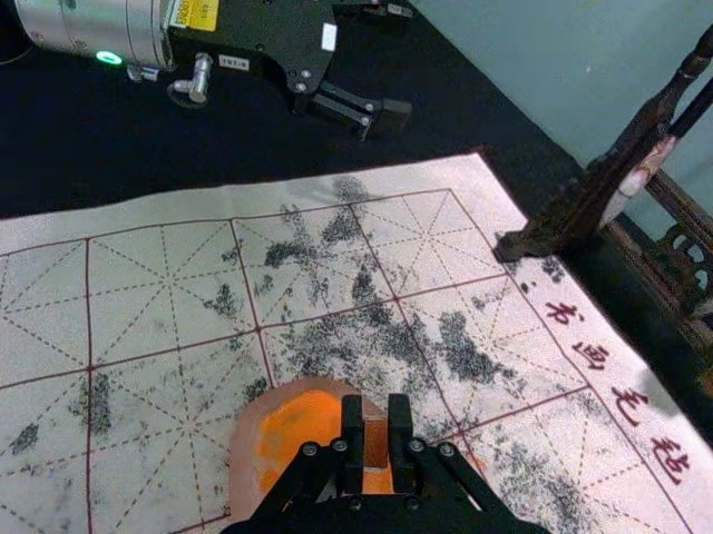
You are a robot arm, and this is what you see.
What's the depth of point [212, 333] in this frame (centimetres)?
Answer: 27.6 cm from the camera.
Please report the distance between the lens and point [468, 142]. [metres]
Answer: Roughly 0.445 m.
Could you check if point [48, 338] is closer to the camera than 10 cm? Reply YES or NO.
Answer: NO.
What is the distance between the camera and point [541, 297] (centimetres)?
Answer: It's roughly 33.1 cm from the lens.
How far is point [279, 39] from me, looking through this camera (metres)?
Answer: 0.258 m.
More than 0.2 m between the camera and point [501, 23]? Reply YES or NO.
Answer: YES.
